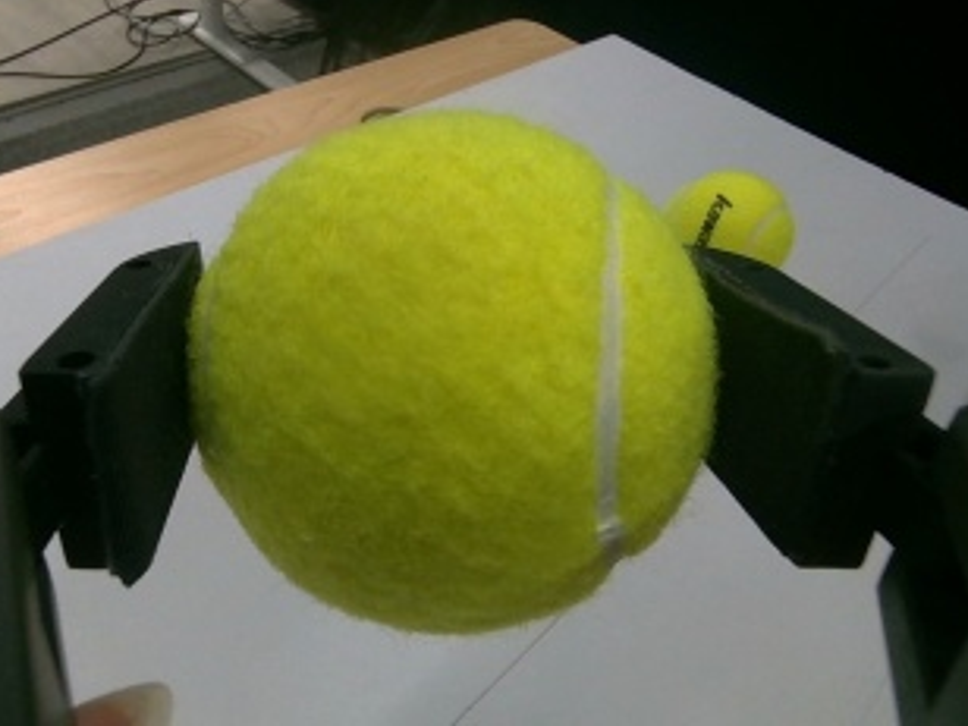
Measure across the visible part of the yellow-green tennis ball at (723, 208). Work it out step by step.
Actual span ≈ 5.9 cm
Opposite edges: (673, 196), (792, 226)
Apparent span = sqrt((792 - 673)^2 + (226 - 196)^2) = 123 px
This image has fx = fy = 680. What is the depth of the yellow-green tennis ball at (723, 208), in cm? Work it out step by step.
Distance = focal length * actual span / apparent span = 680 * 5.9 / 123 = 32.6 cm
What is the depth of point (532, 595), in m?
0.077
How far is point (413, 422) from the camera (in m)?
0.071
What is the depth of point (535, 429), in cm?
6.9
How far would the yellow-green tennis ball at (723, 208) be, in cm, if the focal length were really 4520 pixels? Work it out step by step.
Distance = focal length * actual span / apparent span = 4520 * 5.9 / 123 = 216.8 cm
